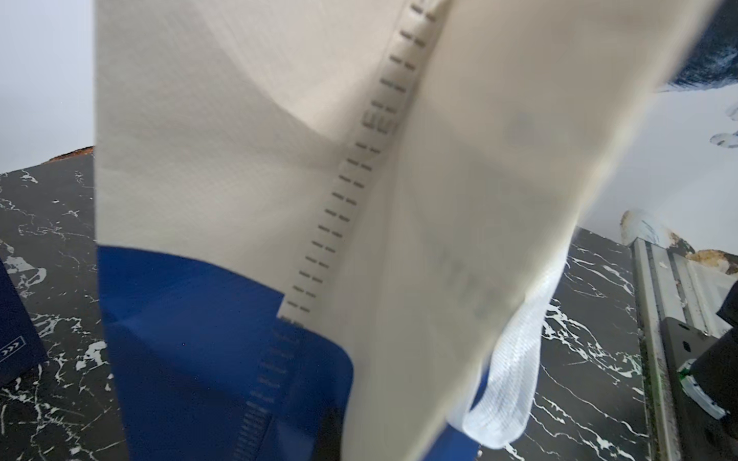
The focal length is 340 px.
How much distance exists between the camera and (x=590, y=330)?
390 mm

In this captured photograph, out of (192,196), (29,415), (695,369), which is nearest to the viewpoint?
(192,196)

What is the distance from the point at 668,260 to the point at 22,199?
863mm

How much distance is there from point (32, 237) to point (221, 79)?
40.8 centimetres

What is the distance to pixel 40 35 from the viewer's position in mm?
389

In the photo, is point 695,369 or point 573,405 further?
point 695,369

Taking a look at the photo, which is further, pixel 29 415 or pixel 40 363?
pixel 40 363

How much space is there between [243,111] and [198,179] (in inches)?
0.57

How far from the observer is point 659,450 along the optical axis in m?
0.301

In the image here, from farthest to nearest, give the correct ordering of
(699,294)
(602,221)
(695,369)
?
(602,221) > (699,294) > (695,369)

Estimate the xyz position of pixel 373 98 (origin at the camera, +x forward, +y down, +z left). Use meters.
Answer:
(0.060, -0.021, 0.000)

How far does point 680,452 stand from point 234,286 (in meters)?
0.391

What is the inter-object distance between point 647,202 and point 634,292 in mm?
178

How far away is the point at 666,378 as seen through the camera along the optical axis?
35.7cm

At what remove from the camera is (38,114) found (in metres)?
0.412

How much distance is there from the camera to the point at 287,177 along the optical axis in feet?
0.203

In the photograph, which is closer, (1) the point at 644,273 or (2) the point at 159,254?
(2) the point at 159,254

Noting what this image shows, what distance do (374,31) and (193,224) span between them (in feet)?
0.148

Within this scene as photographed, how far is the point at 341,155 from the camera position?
0.205 feet

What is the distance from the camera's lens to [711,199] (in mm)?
532

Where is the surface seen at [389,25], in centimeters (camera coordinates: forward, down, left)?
(5.5, -3.0, -0.3)

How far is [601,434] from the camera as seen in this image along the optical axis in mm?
292

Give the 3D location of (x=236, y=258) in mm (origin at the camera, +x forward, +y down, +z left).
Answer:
(67, 5, 27)
